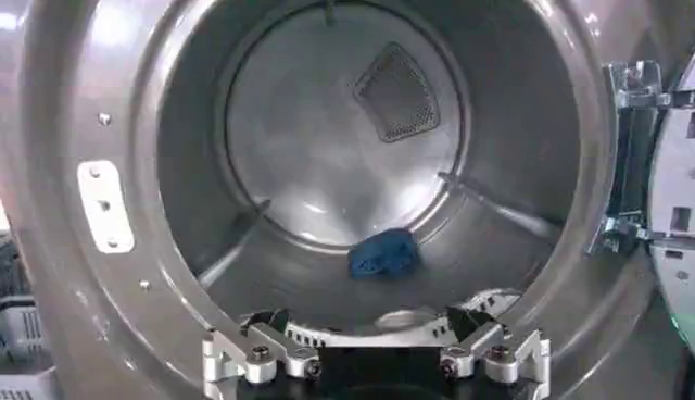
**Which lies at a shorter distance from the camera: the spot at (416, 92) or the spot at (148, 108)?**
The spot at (148, 108).

**Work out how far the spot at (326, 54) is from the camera's viewpoint.**
About 0.280 m.

